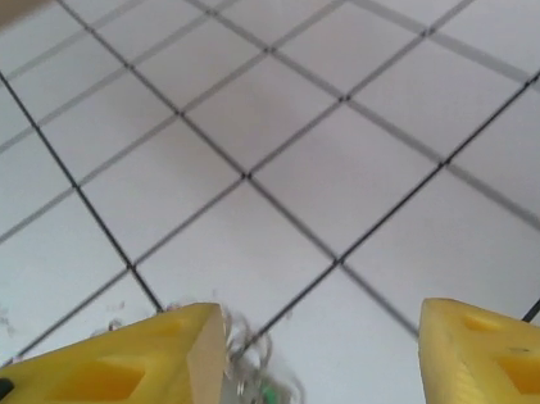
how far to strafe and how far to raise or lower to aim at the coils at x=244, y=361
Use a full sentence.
The alignment correction needed for the coils at x=244, y=361 in the end effector's frame is 4.0 cm to the left and 16.6 cm down.
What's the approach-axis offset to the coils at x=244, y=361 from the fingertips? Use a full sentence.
Moving straight along its axis, the tool tip reaches the level of the coils at x=244, y=361 after 13.2 cm.
